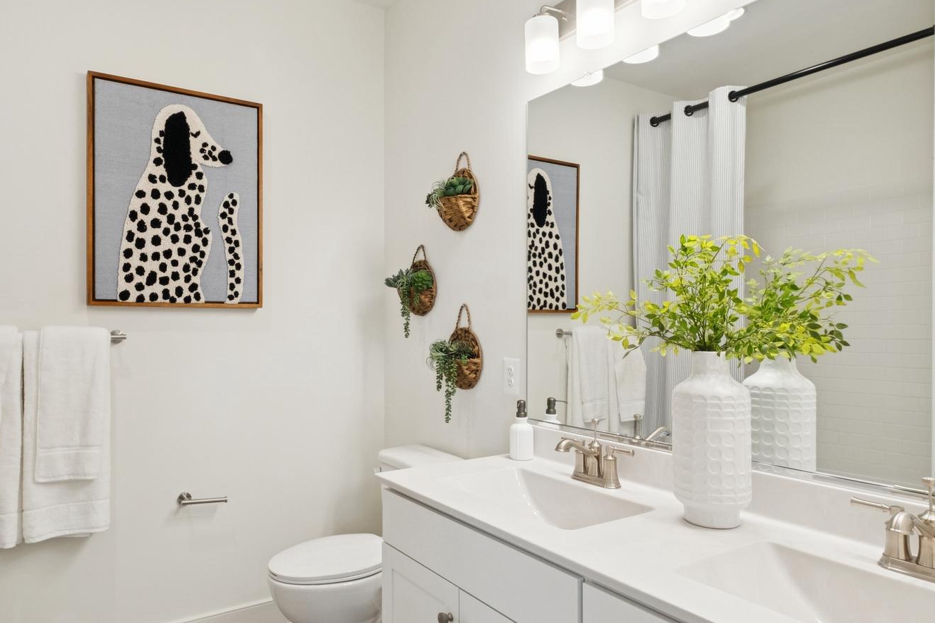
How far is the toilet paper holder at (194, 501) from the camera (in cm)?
234.9
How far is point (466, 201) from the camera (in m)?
2.200
